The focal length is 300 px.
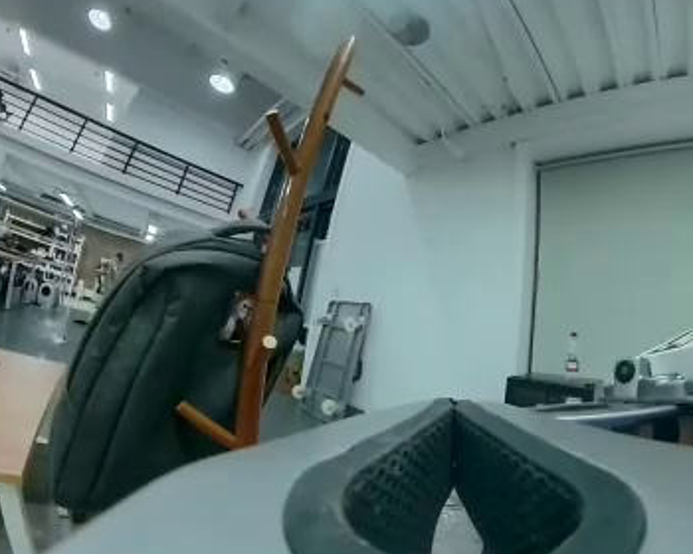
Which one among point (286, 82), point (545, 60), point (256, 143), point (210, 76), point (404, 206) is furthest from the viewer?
point (256, 143)

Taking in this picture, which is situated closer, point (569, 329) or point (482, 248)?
point (569, 329)

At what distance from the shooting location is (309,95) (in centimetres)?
199.9

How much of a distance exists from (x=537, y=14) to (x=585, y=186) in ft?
3.95

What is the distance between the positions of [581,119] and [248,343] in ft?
7.37

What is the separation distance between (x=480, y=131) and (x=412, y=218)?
95.5cm

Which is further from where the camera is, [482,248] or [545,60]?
[482,248]

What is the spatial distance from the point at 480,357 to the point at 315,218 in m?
3.16

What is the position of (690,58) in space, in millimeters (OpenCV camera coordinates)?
(1845, -1311, 692)

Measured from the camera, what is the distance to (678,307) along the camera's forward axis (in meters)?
0.99

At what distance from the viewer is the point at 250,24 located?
1.63m

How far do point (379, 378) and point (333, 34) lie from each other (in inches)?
101.09

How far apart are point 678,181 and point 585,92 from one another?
2.928 feet

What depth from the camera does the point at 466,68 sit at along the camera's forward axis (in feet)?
5.25

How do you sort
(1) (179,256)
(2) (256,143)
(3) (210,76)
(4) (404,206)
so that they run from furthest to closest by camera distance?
1. (2) (256,143)
2. (3) (210,76)
3. (4) (404,206)
4. (1) (179,256)

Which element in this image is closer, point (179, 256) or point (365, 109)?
point (179, 256)

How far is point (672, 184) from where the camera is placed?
1.08 m

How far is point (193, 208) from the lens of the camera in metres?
5.87

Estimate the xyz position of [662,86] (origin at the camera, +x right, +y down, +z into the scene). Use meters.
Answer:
(1.863, -1.238, 0.949)

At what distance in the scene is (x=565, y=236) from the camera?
5.388ft

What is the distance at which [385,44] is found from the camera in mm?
1617

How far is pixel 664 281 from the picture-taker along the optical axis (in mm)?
1081

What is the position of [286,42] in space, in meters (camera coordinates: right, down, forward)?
(-0.513, -1.553, 1.778)
